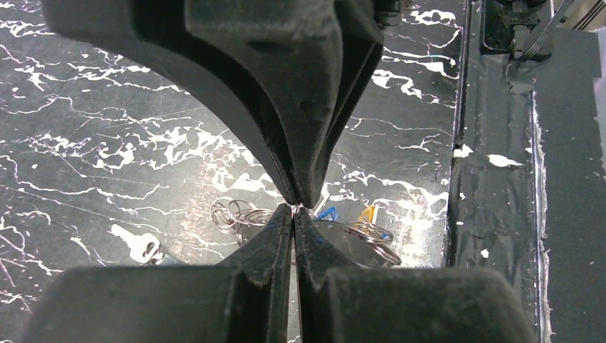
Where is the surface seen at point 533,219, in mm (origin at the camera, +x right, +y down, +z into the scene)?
(201, 38, 260)

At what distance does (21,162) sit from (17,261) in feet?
0.362

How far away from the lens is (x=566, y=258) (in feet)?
0.796

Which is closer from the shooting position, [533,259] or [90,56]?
[533,259]

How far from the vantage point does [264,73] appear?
0.063 metres

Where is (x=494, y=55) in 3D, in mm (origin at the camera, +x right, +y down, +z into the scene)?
(217, -131, 335)

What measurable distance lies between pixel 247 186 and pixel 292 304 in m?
0.215

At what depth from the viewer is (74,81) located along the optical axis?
1.217ft

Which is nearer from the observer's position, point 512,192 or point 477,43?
point 512,192

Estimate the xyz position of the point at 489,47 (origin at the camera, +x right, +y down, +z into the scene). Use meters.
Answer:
(0.211, -0.139, 0.334)

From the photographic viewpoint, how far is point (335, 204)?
27.8cm

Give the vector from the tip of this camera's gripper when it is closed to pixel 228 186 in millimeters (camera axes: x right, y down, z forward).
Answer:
(-63, -7, 146)

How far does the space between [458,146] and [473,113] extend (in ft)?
0.143

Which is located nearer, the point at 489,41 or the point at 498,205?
the point at 498,205

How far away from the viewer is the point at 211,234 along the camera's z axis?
27.7 cm

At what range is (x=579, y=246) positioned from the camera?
24.6 centimetres

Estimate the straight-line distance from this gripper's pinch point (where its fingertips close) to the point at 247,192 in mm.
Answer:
148

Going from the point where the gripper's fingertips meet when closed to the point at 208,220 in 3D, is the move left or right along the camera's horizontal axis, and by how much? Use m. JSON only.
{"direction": "left", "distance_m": 0.079}

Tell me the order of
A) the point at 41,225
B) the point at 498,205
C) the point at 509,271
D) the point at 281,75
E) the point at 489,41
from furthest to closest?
the point at 489,41, the point at 41,225, the point at 498,205, the point at 509,271, the point at 281,75

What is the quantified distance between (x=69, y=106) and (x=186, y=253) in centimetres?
23.8

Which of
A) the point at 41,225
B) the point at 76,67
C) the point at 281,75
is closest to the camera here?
the point at 281,75

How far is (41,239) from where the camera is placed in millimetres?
289

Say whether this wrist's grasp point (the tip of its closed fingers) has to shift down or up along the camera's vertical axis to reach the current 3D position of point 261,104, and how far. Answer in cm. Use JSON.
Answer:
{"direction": "up", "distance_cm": 3.8}

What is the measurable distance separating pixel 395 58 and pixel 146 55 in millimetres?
330

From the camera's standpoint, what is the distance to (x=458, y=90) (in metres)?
0.318

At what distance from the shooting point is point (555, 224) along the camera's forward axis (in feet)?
0.833
